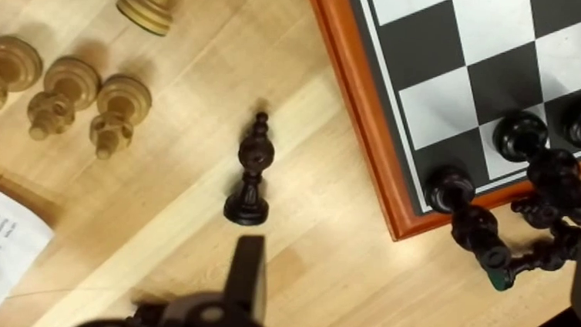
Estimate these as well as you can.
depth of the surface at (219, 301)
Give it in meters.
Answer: Depth: 0.118 m.
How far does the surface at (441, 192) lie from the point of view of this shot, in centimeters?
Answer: I'd say 33.6 cm.
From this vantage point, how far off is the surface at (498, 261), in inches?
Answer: It's 11.8 in away.
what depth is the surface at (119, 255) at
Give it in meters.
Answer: The surface at (119, 255) sits about 0.377 m away.
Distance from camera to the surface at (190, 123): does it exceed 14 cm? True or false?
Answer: True
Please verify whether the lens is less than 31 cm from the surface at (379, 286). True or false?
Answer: False
